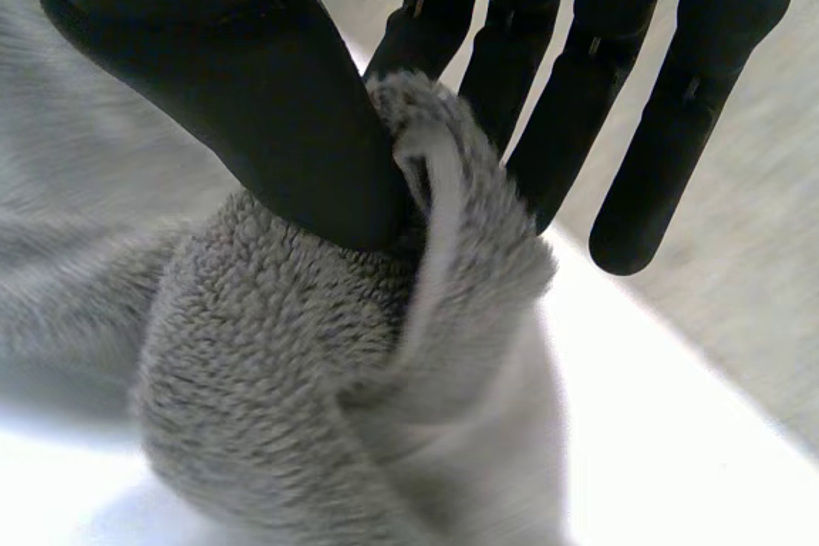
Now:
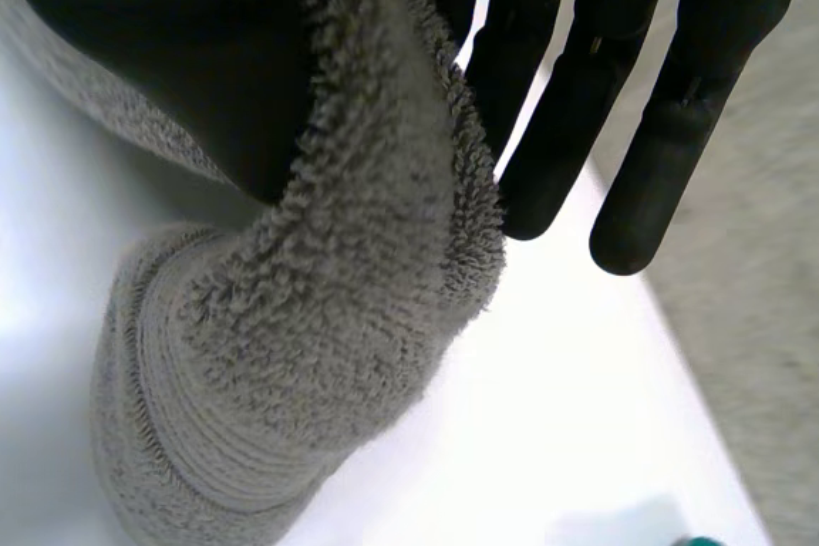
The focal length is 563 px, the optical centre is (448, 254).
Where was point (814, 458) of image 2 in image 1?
out of view
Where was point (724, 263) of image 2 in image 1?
[750, 287]
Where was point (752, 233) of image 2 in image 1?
[767, 245]
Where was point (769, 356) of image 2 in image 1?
out of view
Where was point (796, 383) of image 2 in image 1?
out of view
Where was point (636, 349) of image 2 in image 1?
[705, 413]
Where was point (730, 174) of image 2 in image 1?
[716, 194]
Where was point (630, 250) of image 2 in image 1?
on the gripper
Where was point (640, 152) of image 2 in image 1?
on the gripper
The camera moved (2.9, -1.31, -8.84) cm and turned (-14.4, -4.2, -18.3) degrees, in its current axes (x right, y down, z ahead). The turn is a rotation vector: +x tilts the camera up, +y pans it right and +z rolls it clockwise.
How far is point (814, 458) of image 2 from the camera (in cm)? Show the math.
In image 1: out of view, so can't triangulate
Depth ≈ 61.0 cm
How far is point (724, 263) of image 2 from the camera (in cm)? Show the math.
In image 1: (750, 287)
Lens distortion: small
Corrected for the turn = (750, 287) rotated by (14.4, 4.2, 18.3) degrees = (799, 250)
Parallax in x = 799 − 724 = 75 px
Pixels from centre = 799 − 448 = 351 px
Depth = (focal length × move right − pixels from centre × move ahead) / parallax = (563 × 2.9 − 351 × (-8.84)) / 75 = (1632.7 − (-3102.84)) / 75 = 4735.54 / 75 = 63.1 cm
